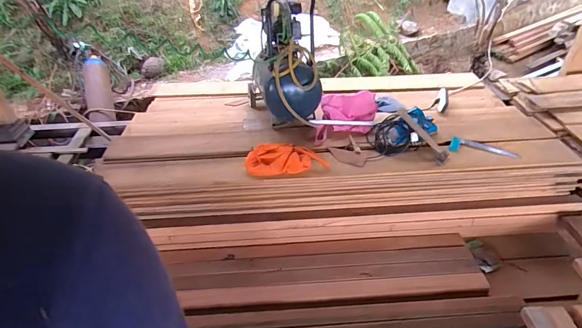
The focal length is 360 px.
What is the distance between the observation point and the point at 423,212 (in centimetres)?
168.7

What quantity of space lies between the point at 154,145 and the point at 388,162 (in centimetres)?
119.3

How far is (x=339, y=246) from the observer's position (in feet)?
5.45

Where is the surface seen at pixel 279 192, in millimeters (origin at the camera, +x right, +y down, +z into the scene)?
(-53, 130, 1656)

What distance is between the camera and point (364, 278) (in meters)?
1.53

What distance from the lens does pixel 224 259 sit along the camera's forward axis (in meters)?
1.63

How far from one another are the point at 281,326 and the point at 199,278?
41.7 centimetres

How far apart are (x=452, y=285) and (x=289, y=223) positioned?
0.73m

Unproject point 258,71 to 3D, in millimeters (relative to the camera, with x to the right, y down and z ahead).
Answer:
(-166, -471, 1816)

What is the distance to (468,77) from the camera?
253.2cm

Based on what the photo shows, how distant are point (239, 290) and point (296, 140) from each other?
779 millimetres

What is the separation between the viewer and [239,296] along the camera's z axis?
1.48 metres

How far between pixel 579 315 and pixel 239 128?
65.11 inches

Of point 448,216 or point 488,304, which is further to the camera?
point 448,216

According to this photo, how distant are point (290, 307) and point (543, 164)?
1.34 meters

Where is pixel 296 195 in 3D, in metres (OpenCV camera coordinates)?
(0.022, 0.148, 1.671)

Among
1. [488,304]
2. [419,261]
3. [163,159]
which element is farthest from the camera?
[163,159]

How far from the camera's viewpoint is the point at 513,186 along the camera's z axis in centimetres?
170.8

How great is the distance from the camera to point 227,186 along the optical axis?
1.63 metres

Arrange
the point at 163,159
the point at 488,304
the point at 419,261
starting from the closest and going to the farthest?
1. the point at 488,304
2. the point at 419,261
3. the point at 163,159

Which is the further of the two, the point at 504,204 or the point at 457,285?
the point at 504,204

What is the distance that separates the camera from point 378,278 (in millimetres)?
1524

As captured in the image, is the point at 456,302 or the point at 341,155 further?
the point at 341,155
